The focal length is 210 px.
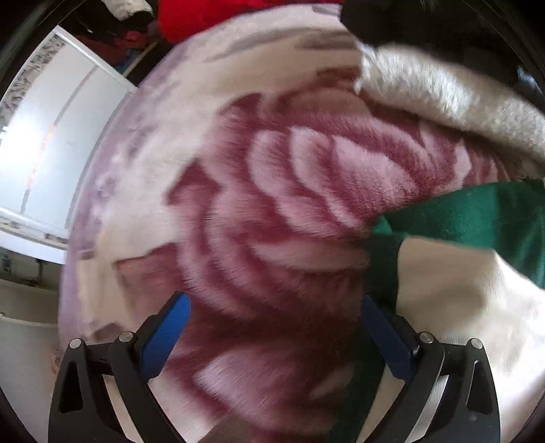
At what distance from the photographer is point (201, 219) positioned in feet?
0.604

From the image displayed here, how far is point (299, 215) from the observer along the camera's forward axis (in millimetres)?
153

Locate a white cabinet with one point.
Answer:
(51,136)

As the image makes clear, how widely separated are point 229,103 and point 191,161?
0.092 metres

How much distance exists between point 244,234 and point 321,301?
7.8cm

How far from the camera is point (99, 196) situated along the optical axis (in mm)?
316

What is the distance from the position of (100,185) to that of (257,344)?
44.1cm

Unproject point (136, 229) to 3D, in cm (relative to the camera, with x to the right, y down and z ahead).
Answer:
(-17.0, 0.0, 22.1)

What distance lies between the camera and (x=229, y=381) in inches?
5.17

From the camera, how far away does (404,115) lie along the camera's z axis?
0.473 feet

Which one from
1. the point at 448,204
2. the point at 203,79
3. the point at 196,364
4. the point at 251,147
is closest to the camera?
the point at 448,204

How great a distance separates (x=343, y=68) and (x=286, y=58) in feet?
0.292

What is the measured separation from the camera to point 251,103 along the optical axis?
0.700 feet

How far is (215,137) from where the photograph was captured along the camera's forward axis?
8.43 inches

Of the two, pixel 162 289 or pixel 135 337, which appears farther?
pixel 162 289

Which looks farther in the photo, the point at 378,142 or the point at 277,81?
the point at 277,81

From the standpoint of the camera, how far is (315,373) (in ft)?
0.384

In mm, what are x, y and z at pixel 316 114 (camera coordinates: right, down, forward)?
(42, -110, 177)
